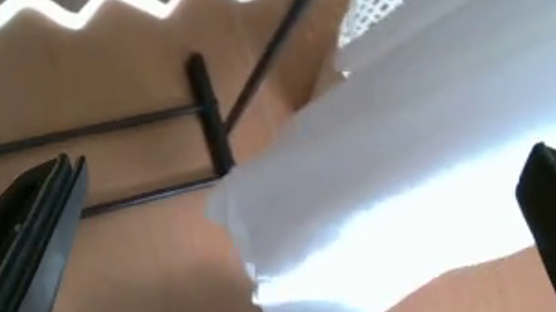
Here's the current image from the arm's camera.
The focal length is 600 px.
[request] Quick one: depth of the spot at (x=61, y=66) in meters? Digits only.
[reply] 1.27
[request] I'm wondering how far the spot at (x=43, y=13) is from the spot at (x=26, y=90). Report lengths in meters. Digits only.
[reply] 0.18
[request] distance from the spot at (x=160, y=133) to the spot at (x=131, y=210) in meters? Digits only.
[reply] 0.18
